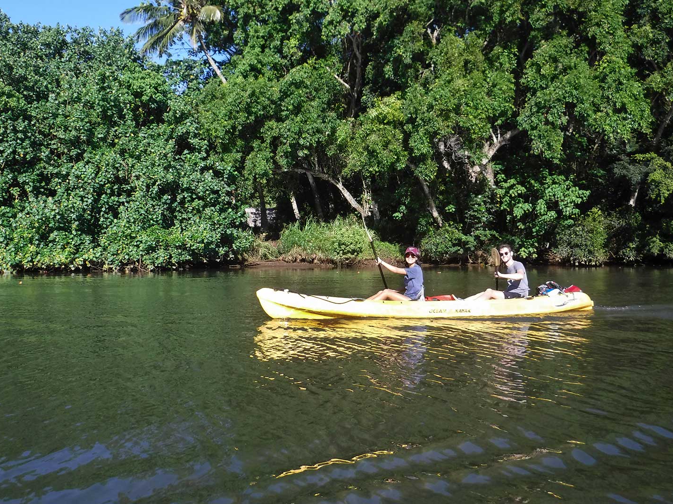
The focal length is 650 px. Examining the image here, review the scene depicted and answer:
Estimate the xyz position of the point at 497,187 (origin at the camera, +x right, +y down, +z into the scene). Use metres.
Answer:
(5.92, -2.37, 23.85)

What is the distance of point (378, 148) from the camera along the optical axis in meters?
21.6

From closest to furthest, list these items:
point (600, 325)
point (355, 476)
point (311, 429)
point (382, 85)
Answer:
point (355, 476)
point (311, 429)
point (600, 325)
point (382, 85)

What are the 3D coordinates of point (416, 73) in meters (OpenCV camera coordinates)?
(2.83, -6.36, 23.00)

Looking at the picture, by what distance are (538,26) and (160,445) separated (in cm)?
2014

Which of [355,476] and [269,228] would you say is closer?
[355,476]

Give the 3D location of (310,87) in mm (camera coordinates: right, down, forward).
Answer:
(-948, -5887, 23093)

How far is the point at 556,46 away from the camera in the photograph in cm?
2099

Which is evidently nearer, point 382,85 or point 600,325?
point 600,325

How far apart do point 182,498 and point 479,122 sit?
60.4ft

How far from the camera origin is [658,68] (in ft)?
74.2

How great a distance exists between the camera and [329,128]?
23.0 meters

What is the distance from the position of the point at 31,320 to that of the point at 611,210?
69.1 feet

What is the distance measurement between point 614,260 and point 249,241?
1378cm

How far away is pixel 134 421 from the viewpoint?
583 cm

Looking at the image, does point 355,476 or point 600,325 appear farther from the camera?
point 600,325

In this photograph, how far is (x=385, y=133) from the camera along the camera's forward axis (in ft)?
71.6

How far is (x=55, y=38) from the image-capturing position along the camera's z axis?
90.3ft

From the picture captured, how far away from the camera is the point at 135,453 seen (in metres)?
5.11

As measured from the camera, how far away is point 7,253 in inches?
793

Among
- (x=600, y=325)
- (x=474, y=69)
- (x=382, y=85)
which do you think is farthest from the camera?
(x=382, y=85)

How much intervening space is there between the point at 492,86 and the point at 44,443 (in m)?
19.3

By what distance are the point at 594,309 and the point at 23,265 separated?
1709cm
